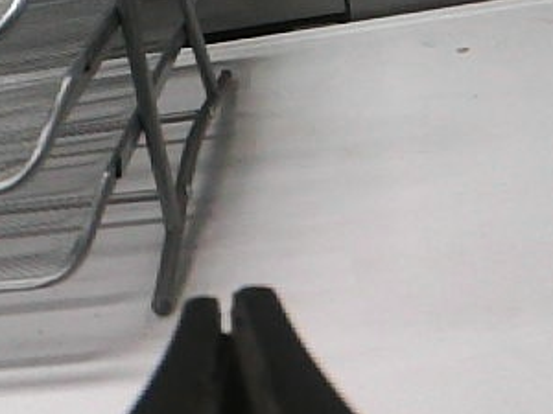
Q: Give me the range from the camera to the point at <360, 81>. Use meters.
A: It's 0.642 m away.
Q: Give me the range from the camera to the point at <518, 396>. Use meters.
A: It's 0.375 m away.
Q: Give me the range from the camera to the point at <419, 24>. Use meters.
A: It's 0.708 m away.
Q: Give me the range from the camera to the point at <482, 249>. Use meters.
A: It's 0.459 m away.
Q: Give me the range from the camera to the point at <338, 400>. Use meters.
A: It's 0.087 m away.
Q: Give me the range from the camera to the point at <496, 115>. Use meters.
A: It's 0.571 m away.
